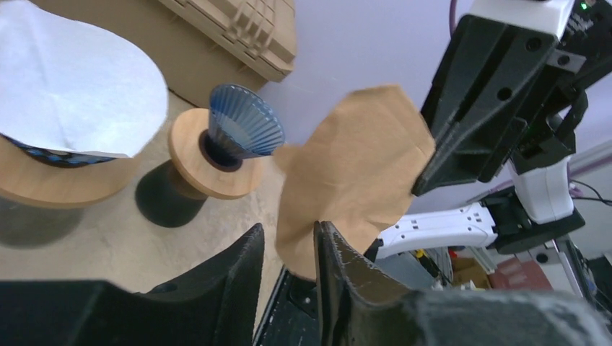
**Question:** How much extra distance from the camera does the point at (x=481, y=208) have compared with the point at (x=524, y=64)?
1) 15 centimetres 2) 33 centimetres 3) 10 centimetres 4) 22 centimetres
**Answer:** 2)

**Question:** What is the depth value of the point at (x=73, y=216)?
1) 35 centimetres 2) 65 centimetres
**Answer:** 1)

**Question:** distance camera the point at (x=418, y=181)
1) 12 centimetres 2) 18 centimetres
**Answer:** 2)

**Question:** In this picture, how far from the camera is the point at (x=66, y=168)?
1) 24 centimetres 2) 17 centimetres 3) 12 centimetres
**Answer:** 1)

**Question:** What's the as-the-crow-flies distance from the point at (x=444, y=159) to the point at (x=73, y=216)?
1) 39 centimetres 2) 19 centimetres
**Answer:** 1)

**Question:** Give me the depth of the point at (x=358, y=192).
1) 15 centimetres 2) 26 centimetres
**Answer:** 1)

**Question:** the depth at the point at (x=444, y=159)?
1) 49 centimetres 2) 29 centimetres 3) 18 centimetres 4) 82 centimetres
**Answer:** 3)

